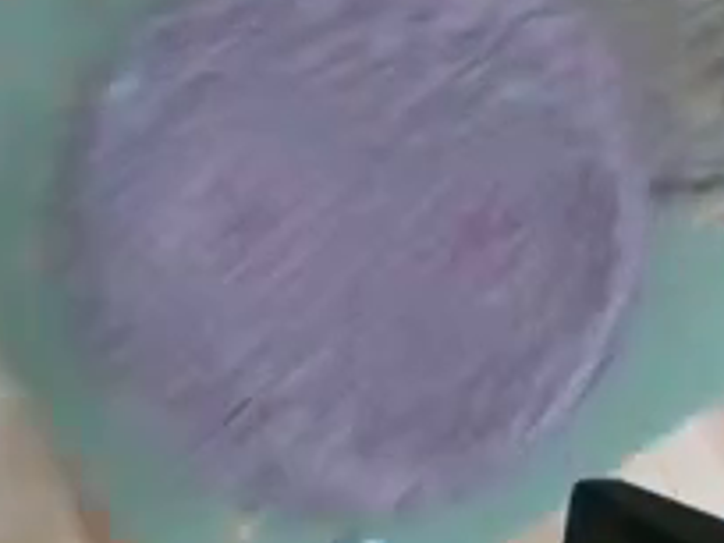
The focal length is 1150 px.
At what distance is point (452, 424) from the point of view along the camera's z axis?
12.5 cm

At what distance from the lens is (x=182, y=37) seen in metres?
0.12

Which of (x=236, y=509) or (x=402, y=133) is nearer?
(x=402, y=133)

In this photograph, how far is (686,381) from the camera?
0.581 ft

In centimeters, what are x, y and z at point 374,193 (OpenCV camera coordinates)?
(0.1, -0.8, 12.1)

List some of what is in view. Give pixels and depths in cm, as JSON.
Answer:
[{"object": "jar", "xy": [360, 214], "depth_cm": 12.0}]

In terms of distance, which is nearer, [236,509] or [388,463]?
[388,463]

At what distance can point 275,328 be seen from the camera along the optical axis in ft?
0.39

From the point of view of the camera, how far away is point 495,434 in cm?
12.6

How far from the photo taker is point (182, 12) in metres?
0.12

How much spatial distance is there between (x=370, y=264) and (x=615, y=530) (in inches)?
1.36

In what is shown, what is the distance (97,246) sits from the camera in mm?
117

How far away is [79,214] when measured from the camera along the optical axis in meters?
0.12

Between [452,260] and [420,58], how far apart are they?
21mm

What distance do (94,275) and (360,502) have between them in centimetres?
3.8

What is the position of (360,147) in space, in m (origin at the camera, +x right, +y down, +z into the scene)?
(-0.001, -0.012, 0.120)
